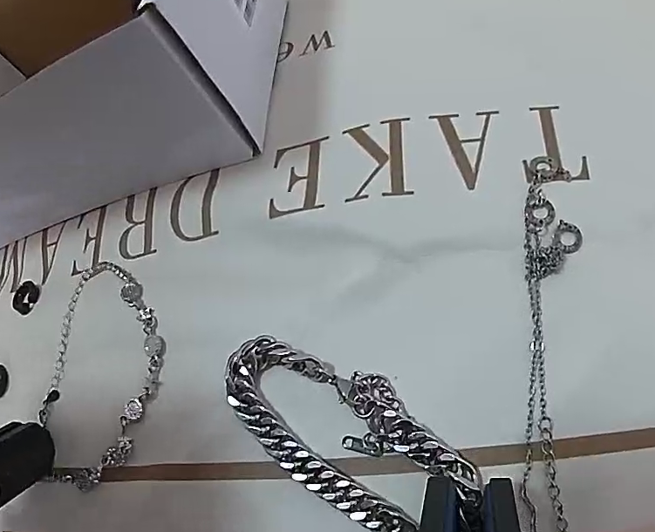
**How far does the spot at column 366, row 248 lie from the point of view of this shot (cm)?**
It's roughly 15.2 centimeters from the lens.

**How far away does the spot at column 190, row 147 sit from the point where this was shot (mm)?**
173 millimeters, roughly.

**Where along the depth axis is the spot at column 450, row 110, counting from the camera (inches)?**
About 6.4 inches from the camera.

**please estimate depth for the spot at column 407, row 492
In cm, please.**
12.4 centimeters from the camera.

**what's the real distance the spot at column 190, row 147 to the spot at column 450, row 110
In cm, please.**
Approximately 8.4 centimeters.

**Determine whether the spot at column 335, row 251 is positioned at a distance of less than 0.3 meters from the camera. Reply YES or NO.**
YES

